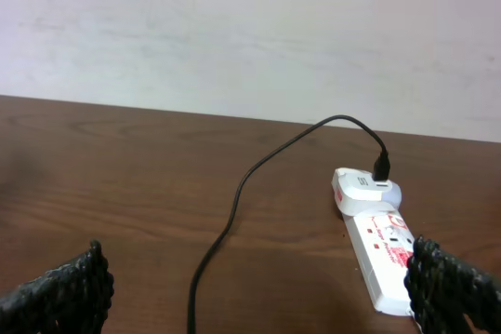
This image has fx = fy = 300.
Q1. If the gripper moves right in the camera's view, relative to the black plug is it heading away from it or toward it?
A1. toward it

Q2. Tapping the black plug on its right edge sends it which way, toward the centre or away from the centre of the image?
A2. toward the centre

